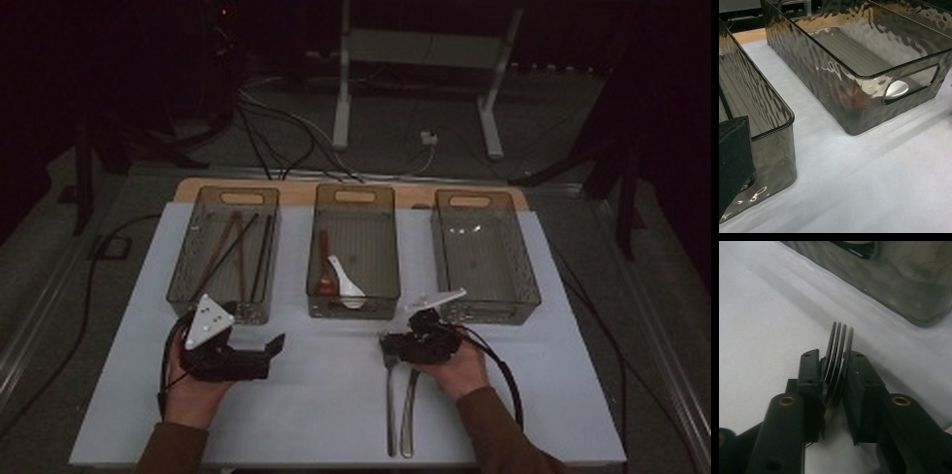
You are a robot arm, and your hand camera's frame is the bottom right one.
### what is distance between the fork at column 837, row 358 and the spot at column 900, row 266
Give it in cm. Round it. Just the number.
5

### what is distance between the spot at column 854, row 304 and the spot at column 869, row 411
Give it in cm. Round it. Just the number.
8

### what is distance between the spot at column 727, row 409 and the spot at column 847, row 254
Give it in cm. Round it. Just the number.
11

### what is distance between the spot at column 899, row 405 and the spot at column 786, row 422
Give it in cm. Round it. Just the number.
4

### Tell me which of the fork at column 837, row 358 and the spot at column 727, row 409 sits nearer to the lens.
fork at column 837, row 358

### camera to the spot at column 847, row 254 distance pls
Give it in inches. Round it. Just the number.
4

